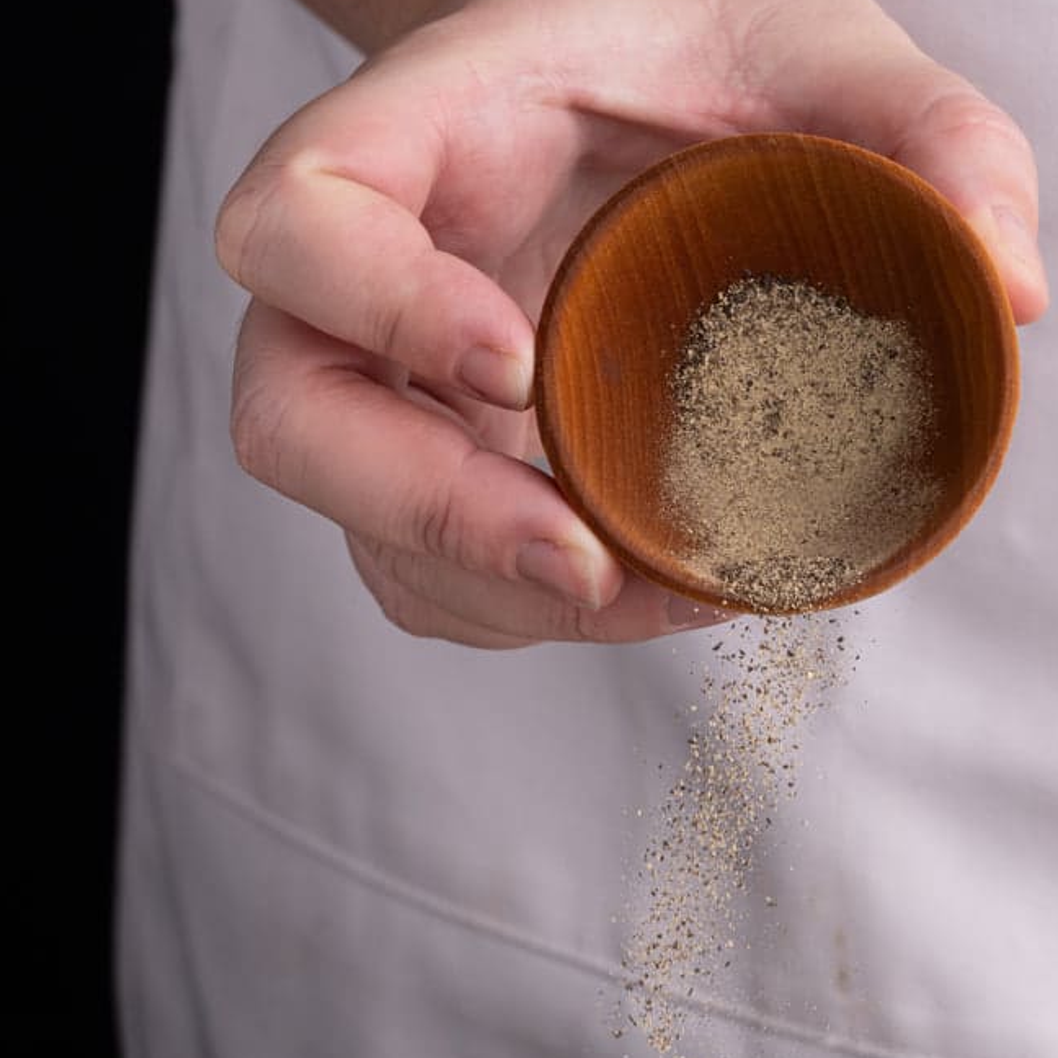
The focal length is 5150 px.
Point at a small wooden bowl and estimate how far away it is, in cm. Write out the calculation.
Location: (781, 240)
Edges: (534, 374), (1000, 281)
Size in pixels = √((1000 - 534)² + (374 - 281)²) = 475 px
Real size ≈ 7.5 cm
Depth = focal length × real size / size in pixels = 5150 × 7.5 / 475 = 81.3 cm
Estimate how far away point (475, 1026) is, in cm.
99.4
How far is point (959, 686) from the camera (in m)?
0.929
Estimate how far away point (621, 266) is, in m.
0.809
